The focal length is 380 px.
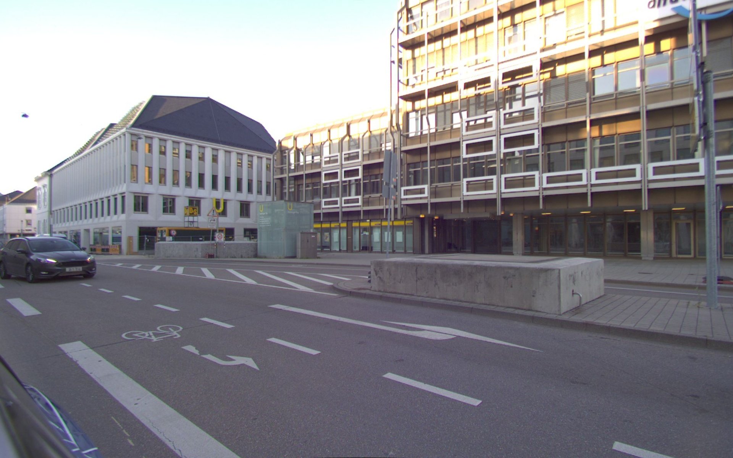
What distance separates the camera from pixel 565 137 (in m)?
23.0

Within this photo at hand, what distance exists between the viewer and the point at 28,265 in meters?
12.3

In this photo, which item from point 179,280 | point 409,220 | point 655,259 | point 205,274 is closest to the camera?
point 179,280

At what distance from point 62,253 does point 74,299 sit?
537cm

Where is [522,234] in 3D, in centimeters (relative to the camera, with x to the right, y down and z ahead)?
(1152, 47, 2722)

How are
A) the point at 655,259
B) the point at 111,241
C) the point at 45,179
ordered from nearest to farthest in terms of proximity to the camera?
the point at 655,259
the point at 111,241
the point at 45,179

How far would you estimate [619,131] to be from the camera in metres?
21.3

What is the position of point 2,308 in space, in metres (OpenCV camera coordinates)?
(-7.43, 1.64, 7.90)

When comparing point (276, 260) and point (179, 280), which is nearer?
point (179, 280)

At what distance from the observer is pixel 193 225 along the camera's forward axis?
45.5 m

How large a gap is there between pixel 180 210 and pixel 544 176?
1527 inches

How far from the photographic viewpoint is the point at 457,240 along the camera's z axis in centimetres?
3805

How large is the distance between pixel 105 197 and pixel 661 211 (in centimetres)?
5404

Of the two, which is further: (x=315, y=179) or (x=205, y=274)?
(x=315, y=179)

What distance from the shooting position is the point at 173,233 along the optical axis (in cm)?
3698

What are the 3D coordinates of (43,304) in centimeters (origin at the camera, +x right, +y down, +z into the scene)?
(-689, 162, 827)

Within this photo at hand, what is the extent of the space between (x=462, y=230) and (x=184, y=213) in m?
28.6

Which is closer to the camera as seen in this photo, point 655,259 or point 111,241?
point 655,259

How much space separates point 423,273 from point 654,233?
72.5 feet

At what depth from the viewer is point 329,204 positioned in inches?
1509

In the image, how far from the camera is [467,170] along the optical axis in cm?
3222

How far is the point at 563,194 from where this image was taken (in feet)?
75.5

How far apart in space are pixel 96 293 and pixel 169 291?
74.3 inches
